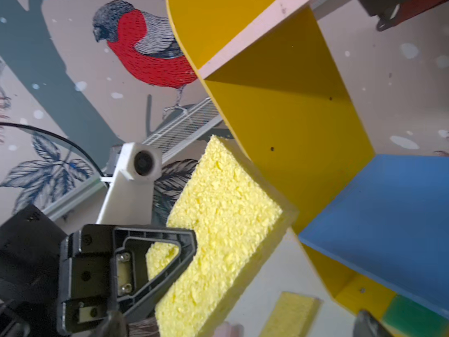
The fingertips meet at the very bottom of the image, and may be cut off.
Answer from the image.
The gap from the gripper tips to the yellow sponge at pixel (x=239, y=216) is around 0.07 m.
